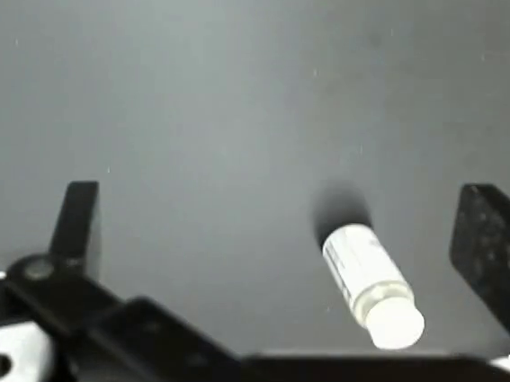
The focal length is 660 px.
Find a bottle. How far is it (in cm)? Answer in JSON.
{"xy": [368, 276], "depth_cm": 53.8}
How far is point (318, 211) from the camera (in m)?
0.586
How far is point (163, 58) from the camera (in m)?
0.501
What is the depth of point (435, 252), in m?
0.624
